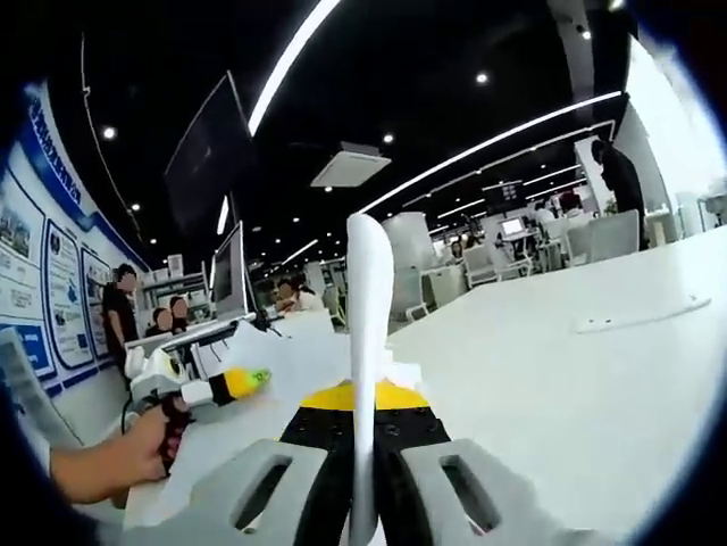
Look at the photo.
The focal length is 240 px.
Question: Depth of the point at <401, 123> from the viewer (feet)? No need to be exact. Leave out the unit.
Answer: 9

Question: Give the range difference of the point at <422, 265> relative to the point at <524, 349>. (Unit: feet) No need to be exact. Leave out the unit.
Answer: 21

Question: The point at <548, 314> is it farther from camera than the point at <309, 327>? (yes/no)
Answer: No

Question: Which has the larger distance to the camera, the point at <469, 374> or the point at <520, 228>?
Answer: point at <520, 228>

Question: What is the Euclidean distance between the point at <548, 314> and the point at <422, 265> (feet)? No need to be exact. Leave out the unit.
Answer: 21

